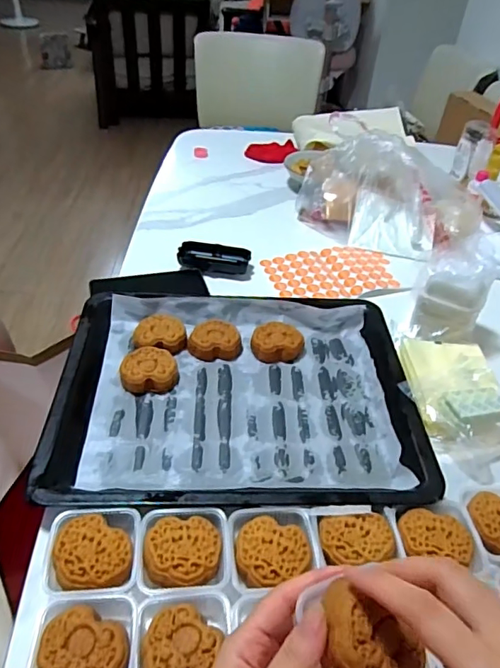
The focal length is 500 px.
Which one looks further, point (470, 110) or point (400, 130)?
point (470, 110)

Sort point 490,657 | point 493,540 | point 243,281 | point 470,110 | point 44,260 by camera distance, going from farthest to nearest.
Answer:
1. point 44,260
2. point 470,110
3. point 243,281
4. point 493,540
5. point 490,657

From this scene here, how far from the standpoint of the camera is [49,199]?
2283 mm

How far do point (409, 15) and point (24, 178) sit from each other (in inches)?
80.08

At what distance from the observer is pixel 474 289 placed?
61.0cm

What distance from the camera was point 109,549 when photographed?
1.385 feet

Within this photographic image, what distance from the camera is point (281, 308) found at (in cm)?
67.2

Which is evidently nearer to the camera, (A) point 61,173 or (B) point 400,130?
(B) point 400,130

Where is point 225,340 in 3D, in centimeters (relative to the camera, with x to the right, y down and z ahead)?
(-3.0, 0.8, 62.5)

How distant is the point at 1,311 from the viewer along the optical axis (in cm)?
180.4

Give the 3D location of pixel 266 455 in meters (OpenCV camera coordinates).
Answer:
(0.018, 0.128, 0.531)

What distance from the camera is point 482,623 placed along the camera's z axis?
253mm

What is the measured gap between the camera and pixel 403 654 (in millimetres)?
283

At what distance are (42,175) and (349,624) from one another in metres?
2.656

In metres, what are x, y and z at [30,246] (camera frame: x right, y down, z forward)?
(-0.913, -0.363, 2.098)

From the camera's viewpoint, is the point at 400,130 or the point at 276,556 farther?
the point at 400,130

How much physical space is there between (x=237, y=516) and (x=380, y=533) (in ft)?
0.415

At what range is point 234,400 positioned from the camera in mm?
583

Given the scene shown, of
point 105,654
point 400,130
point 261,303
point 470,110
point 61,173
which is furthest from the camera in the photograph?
point 61,173

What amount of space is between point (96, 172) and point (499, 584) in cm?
251.8

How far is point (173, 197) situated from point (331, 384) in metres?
0.522

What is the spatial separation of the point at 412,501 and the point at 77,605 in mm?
299

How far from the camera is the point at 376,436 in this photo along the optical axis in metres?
0.555
